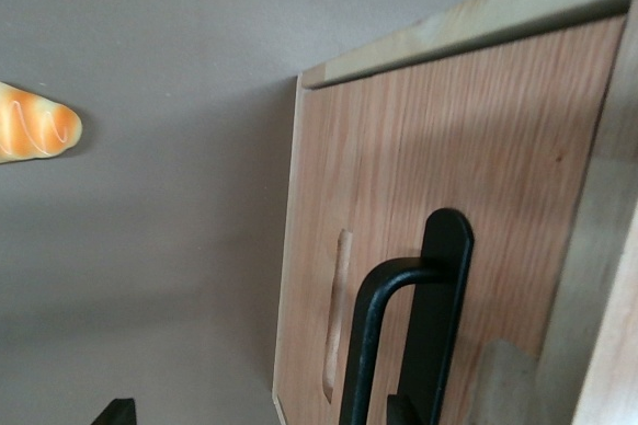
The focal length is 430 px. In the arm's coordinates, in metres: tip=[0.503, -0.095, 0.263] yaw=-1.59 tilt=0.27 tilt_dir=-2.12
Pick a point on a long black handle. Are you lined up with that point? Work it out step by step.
Long black handle: at (360, 372)
Spot straight below the gripper: (212, 225)
Error right in the picture ≈ 0.043 m
Error up in the picture ≈ -0.006 m
Picture right, in the arm's axes = (cos(yaw), sin(yaw)) = (cos(-1.59), sin(-1.59)) = (-0.019, -1.000)
Picture up, in the arm's axes = (-sin(yaw), cos(yaw)) = (1.000, -0.019)
Move = error right · picture right + error up · picture up = 0.043 · (-0.019, -1.000) + (-0.006) · (1.000, -0.019) = (-0.007, -0.043) m
New position = tip + move = (0.503, -0.095) + (-0.007, -0.043) = (0.496, -0.138) m
Distance to move = √((-0.007)² + (-0.043)²) = 0.044 m
Lined up (within 0.02 m)? 0.044 ≥ 0.02, so no
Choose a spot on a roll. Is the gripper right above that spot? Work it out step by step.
Roll: at (2, 121)
Spot straight below the gripper: (212, 225)
Error right in the picture ≈ -0.149 m
Error up in the picture ≈ 0.097 m
Picture right, in the arm's axes = (cos(yaw), sin(yaw)) = (cos(-1.59), sin(-1.59)) = (-0.019, -1.000)
Picture up, in the arm's axes = (-sin(yaw), cos(yaw)) = (1.000, -0.019)
Move = error right · picture right + error up · picture up = -0.149 · (-0.019, -1.000) + 0.097 · (1.000, -0.019) = (0.100, 0.147) m
New position = tip + move = (0.503, -0.095) + (0.100, 0.147) = (0.603, 0.052) m
Distance to move = √(0.100² + 0.147²) = 0.178 m
Lined up (within 0.02 m)? 0.178 ≥ 0.02, so no
